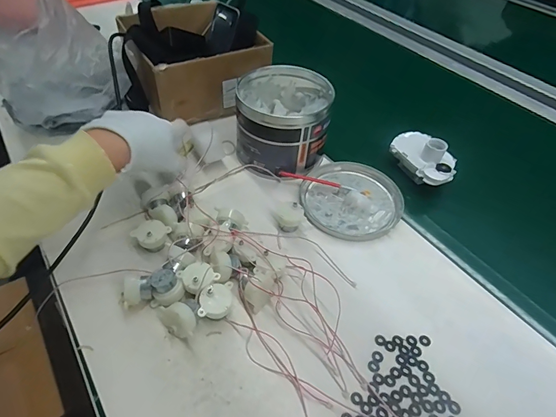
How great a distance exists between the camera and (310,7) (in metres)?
1.015

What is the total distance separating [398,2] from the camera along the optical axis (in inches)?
66.00

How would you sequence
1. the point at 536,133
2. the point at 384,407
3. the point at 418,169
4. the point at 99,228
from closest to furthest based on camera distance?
1. the point at 384,407
2. the point at 99,228
3. the point at 418,169
4. the point at 536,133

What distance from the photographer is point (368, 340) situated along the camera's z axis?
0.370 meters

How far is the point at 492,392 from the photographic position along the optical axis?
1.138 ft

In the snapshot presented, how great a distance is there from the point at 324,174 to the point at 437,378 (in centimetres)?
28.3

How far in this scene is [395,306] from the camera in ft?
1.310

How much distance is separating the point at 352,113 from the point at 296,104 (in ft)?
1.643

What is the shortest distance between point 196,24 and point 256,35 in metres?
0.193

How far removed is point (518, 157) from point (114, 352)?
0.878 metres

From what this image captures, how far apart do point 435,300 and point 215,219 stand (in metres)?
0.257

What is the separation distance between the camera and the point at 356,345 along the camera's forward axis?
0.365 m

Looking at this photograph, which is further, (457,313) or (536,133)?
(536,133)

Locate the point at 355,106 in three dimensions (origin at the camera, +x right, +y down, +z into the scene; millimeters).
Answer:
(208, -276, 1015)

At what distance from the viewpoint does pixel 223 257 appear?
39.6cm

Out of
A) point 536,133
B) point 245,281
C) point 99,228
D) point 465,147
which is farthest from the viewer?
point 465,147

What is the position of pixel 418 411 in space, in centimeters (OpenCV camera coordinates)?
(12.2, 17.7, 33.1)

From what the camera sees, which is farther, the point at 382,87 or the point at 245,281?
the point at 382,87

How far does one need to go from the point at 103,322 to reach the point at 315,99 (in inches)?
15.68

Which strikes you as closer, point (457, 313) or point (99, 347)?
point (99, 347)

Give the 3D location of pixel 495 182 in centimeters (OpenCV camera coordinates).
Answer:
(50.2, -6.1, 88.4)

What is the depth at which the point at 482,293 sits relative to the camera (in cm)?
42.2

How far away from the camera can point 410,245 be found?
452mm
